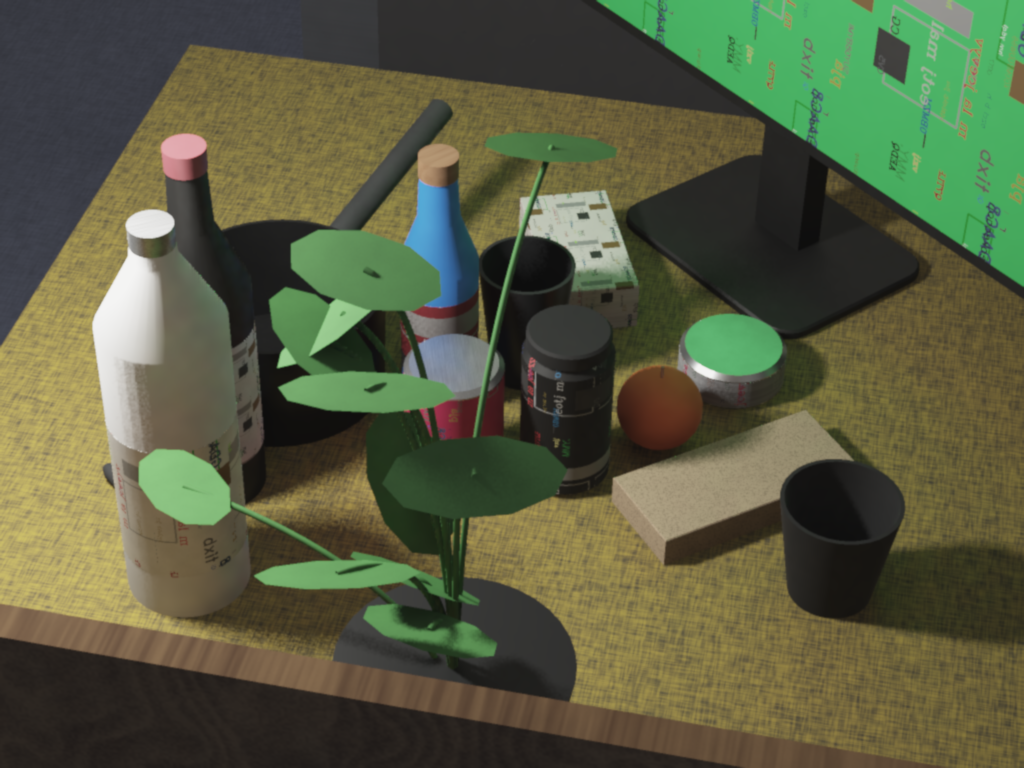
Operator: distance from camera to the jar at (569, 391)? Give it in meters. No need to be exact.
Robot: 1.6 meters
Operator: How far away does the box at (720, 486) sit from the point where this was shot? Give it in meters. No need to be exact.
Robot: 1.6 meters
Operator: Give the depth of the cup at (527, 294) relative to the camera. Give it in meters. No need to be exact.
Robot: 1.7 meters
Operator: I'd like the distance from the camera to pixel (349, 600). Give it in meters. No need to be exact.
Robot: 1.6 meters
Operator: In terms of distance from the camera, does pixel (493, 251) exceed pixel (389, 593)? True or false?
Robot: true
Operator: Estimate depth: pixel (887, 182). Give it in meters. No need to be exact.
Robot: 1.7 meters
